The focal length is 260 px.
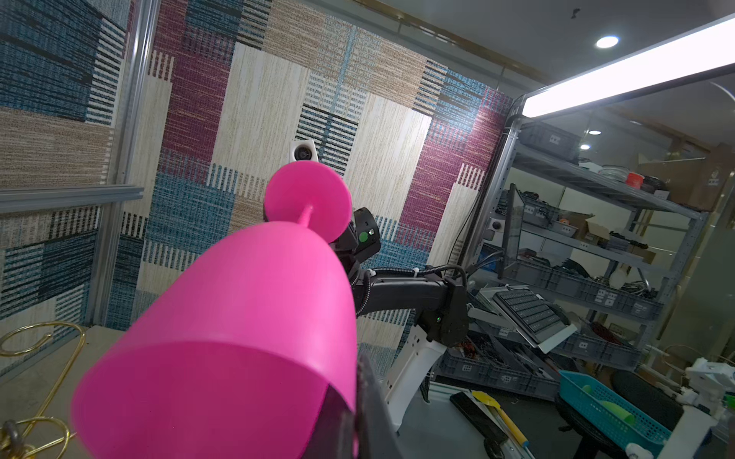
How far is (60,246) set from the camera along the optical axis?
60.1 cm

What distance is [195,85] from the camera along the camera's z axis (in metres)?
0.678

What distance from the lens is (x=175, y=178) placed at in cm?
71.3

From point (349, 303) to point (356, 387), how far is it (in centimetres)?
2.6

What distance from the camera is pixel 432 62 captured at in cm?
72.1

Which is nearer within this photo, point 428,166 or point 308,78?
point 308,78

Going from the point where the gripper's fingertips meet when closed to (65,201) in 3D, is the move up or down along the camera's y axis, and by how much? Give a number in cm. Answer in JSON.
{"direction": "up", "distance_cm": 8.6}

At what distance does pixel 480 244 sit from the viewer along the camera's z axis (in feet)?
2.716

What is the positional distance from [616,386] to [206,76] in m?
2.186

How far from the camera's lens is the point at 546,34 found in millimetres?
2027

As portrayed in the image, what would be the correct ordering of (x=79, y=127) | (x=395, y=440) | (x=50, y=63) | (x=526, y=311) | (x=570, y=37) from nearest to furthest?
1. (x=395, y=440)
2. (x=50, y=63)
3. (x=79, y=127)
4. (x=526, y=311)
5. (x=570, y=37)

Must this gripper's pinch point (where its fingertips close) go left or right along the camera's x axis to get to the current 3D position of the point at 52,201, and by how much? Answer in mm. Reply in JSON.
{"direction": "left", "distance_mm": 549}

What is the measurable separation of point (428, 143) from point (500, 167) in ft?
0.773

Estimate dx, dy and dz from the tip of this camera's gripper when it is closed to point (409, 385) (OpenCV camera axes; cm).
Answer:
(11.0, 24.5, 40.4)

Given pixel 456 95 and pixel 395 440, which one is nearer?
pixel 395 440

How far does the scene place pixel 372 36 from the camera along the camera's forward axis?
0.689m

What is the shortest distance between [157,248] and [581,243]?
292.1 centimetres

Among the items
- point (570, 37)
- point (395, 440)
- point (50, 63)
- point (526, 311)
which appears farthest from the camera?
point (570, 37)

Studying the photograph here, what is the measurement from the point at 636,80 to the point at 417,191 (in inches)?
18.80

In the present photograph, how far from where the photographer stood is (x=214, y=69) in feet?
2.212

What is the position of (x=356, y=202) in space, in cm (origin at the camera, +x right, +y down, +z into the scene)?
(1.0, -5.4, 77.1)

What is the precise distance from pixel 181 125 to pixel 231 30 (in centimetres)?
26.6

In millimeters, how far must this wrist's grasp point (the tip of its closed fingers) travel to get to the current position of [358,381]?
17

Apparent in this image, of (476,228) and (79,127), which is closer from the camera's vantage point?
(79,127)

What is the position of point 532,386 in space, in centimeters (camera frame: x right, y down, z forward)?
(166.3, 142.0, 237.3)

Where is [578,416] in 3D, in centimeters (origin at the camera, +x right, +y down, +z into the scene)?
(101.4, 81.7, 115.4)

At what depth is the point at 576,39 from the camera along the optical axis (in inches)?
77.88
